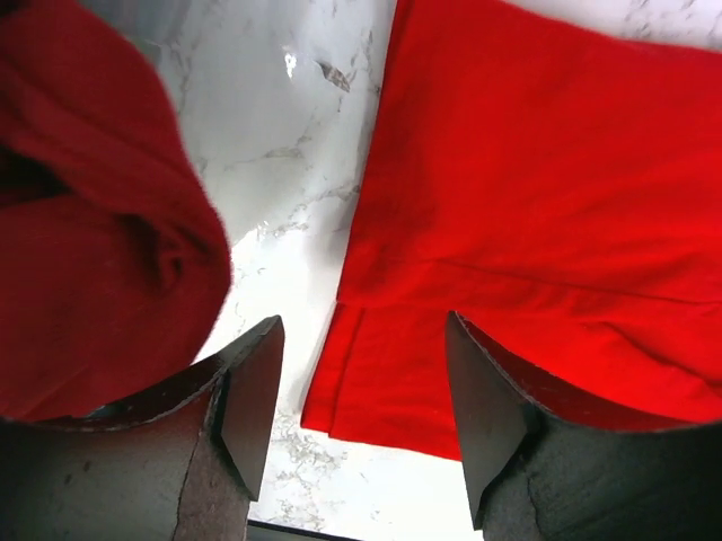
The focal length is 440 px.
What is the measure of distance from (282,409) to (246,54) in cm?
18.3

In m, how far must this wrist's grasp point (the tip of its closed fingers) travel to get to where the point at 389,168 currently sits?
0.08

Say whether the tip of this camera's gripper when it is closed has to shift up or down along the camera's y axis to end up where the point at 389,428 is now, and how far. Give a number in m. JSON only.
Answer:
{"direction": "down", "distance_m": 0.072}

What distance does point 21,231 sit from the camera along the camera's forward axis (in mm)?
87

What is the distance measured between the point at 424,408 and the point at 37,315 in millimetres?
199

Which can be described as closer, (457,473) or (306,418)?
(306,418)

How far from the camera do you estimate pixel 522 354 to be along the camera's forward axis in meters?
0.23

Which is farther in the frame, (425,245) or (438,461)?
(438,461)

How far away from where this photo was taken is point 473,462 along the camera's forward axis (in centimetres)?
11.2

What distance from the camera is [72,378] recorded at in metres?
0.11

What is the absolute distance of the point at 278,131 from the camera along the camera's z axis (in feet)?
0.61

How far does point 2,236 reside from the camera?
8.5 cm

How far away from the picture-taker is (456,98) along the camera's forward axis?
180 mm

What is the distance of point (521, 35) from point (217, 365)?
16.3 centimetres

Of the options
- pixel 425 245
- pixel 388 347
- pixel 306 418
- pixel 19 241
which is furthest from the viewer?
pixel 306 418

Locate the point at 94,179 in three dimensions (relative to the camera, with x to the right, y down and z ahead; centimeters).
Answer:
(-5.8, -2.0, 9.2)

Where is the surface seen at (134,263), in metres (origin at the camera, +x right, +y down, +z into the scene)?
(-0.054, -0.002, 0.102)

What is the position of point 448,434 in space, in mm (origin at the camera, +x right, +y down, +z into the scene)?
(47, 95, 258)

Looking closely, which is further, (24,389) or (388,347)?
(388,347)

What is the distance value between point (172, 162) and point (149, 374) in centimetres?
5.8

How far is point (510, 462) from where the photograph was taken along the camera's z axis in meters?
0.08

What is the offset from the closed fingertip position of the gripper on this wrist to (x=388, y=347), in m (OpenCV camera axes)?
(0.013, 0.021, 0.081)

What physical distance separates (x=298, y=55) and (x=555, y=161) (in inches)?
4.58

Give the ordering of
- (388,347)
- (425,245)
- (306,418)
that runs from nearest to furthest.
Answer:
(425,245), (388,347), (306,418)

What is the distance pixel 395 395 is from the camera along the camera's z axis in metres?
0.24

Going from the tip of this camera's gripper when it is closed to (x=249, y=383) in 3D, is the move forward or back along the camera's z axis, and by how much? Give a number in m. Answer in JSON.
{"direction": "back", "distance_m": 0.042}

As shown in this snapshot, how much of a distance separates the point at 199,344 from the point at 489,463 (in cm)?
8.1
